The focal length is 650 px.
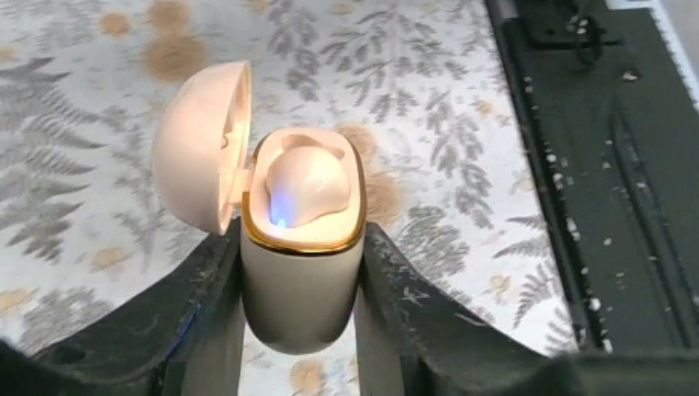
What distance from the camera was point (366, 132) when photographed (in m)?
0.437

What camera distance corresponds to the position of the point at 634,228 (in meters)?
0.423

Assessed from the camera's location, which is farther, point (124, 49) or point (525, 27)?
point (525, 27)

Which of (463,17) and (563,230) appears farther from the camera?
(463,17)

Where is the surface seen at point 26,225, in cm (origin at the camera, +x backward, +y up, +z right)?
(-38.1, -1.7, -19.5)

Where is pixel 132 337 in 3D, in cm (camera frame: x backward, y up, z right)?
(-8.0, -1.7, -2.7)

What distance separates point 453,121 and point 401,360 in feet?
1.265

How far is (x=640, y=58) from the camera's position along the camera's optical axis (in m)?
0.487

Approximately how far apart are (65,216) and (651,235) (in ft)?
1.194

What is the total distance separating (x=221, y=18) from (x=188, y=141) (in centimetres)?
39.0

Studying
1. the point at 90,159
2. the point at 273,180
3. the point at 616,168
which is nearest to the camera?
the point at 273,180

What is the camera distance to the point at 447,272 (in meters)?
0.398

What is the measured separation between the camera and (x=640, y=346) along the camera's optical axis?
38.8 cm

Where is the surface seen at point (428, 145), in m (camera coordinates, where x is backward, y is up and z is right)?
(-0.437, 0.035, 0.052)

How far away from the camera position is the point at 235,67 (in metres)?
0.124

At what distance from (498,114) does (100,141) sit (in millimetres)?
269

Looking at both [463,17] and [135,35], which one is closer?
[135,35]

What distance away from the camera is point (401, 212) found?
41.3 centimetres

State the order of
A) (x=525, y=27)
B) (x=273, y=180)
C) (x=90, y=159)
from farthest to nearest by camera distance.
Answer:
(x=525, y=27) → (x=90, y=159) → (x=273, y=180)

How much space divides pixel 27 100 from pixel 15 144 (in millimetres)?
35

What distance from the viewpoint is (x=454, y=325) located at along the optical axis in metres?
0.089

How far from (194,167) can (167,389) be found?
0.046m

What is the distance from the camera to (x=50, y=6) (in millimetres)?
460
